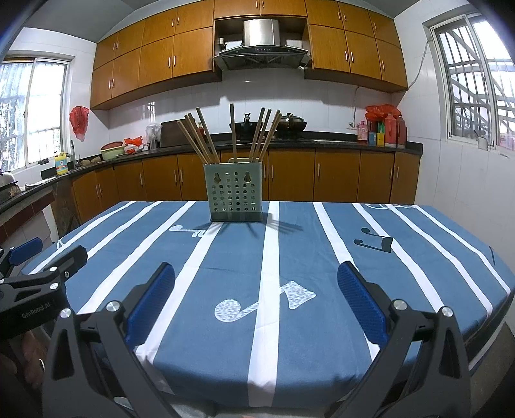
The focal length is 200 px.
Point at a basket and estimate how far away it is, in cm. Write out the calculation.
Position in the image: (235, 195)
Edge pixels: (207, 190), (261, 189)
Apparent span = sqrt((261 - 207)**2 + (190 - 189)**2) = 54 px
Real span ~ 12.7 cm
Distance from the camera = focal length * real span / apparent span = 200 * 12.7 / 54 = 47.0 cm
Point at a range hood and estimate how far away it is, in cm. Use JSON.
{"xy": [261, 49], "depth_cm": 128.3}
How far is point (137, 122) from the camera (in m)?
1.93
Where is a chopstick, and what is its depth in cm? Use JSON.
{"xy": [215, 160], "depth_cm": 42.0}
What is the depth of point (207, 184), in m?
0.44
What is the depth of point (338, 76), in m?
1.53
